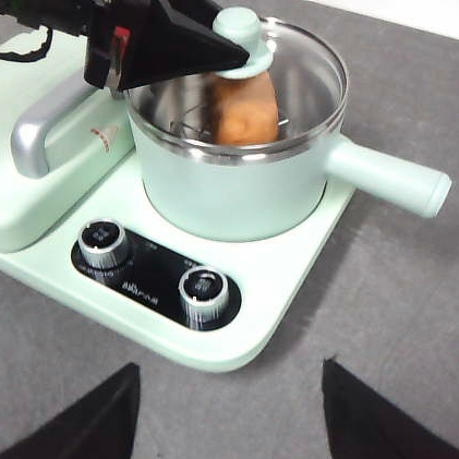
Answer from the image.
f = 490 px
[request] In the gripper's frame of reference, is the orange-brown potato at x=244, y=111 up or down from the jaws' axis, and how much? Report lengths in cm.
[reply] up 4.5 cm
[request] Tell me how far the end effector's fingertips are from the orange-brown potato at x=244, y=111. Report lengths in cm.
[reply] 25.6 cm
